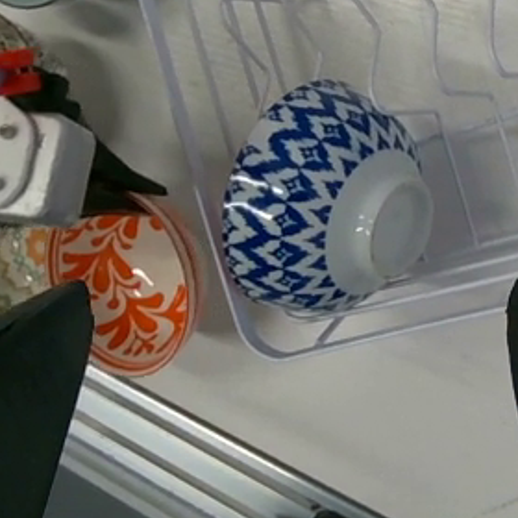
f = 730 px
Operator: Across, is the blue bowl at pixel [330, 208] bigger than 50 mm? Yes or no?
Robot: yes
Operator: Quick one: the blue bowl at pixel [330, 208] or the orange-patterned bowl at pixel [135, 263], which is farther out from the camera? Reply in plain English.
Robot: Between the orange-patterned bowl at pixel [135, 263] and the blue bowl at pixel [330, 208], the one lying at greater depth is the orange-patterned bowl.
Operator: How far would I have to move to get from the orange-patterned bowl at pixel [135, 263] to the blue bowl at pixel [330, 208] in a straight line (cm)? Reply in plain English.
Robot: The actual distance between the orange-patterned bowl at pixel [135, 263] and the blue bowl at pixel [330, 208] is close to 19.5 cm.
